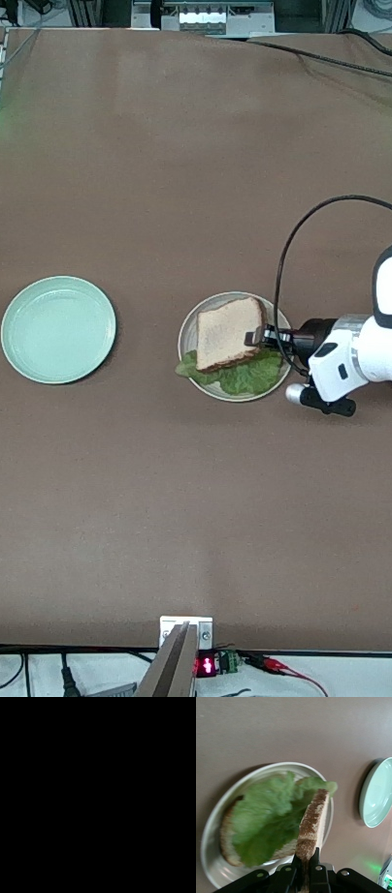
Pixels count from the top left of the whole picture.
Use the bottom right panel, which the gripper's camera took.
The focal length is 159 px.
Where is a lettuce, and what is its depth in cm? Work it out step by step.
Location: (267, 815)
Edges: (238, 854), (300, 779)
Span in pixels = √((300 - 238)² + (854 - 779)²) = 97 px
True span ≈ 12.2 cm
Distance from the camera = focal length · true span / span in pixels = 159 · 12.2 / 97 = 20.0 cm
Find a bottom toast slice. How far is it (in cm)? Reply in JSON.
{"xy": [227, 840], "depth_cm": 18.0}
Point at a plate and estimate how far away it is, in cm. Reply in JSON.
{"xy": [210, 832], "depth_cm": 16.3}
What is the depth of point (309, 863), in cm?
13.0
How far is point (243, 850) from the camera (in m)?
0.188
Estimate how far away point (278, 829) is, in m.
0.201
